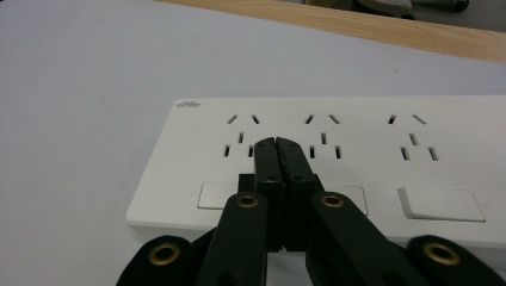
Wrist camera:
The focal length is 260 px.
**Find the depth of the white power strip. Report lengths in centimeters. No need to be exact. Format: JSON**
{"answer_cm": 12}

